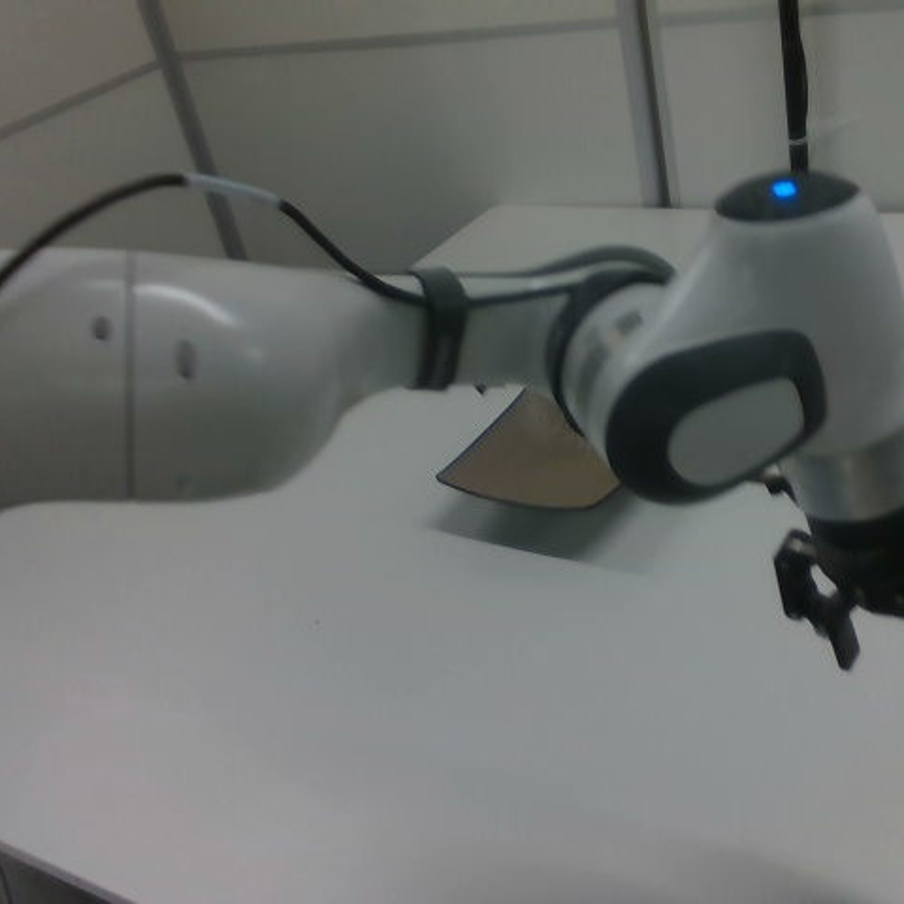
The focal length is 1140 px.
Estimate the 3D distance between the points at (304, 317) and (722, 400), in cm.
19.3
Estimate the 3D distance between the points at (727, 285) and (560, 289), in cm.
11.8
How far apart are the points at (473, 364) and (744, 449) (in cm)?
16.3
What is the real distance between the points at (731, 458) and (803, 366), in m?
0.056
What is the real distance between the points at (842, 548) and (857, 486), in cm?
5.6
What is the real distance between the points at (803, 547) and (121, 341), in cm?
43.3
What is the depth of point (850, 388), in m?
0.570
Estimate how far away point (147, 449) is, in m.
0.460
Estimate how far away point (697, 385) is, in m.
0.532
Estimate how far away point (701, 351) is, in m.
0.537
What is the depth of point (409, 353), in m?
0.603
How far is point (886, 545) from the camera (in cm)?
63.1
